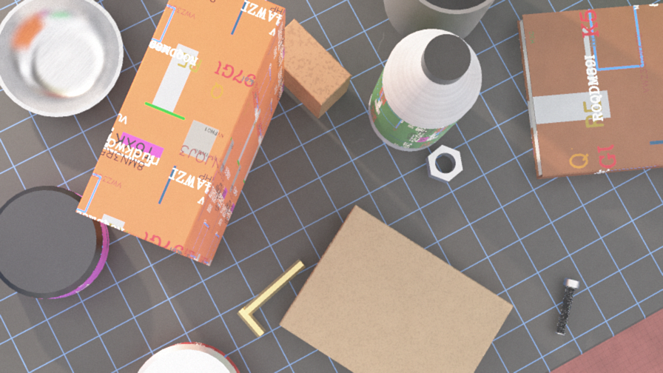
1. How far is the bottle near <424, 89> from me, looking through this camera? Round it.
61 centimeters
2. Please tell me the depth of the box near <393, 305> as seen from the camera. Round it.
70 centimeters
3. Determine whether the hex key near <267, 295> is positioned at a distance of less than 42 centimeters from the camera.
no
